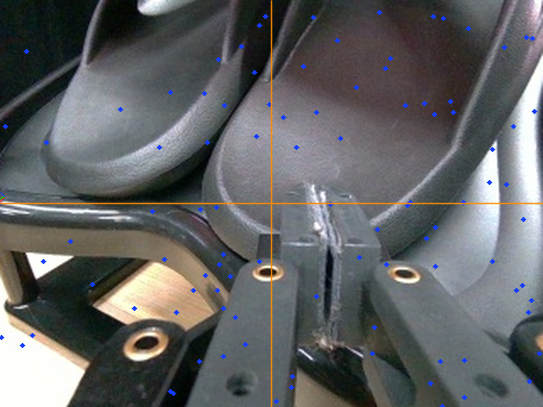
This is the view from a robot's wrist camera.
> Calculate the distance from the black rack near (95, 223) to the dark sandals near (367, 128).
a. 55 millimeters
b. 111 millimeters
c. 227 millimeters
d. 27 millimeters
b
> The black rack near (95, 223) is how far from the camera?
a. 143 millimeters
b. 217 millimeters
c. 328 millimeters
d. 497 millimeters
a
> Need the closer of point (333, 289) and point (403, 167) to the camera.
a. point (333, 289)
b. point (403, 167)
a
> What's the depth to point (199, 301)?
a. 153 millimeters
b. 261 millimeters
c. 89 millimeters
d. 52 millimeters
b
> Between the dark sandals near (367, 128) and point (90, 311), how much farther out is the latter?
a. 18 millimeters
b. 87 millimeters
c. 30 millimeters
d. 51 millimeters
b
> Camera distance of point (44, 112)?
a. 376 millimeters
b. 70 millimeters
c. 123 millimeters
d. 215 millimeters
d
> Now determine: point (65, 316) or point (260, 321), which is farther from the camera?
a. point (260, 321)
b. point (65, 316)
b
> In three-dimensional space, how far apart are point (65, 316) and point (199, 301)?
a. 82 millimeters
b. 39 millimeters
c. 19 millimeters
a
